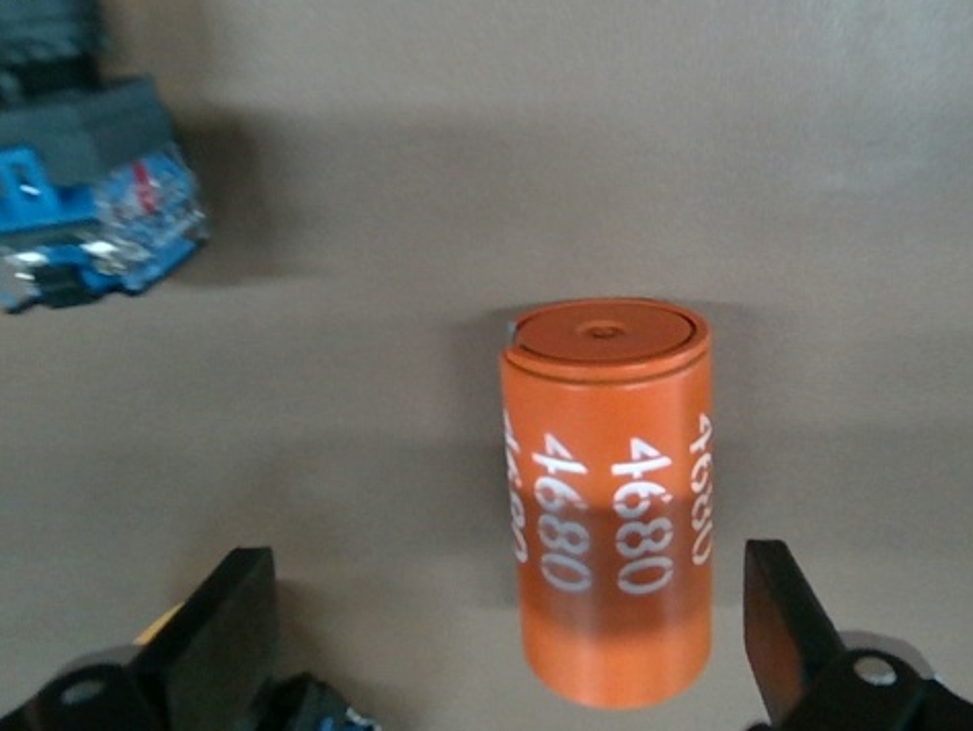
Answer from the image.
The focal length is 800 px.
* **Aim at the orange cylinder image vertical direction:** Up
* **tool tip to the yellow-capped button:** 0.13 m
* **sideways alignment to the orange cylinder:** Right: 0.02 m
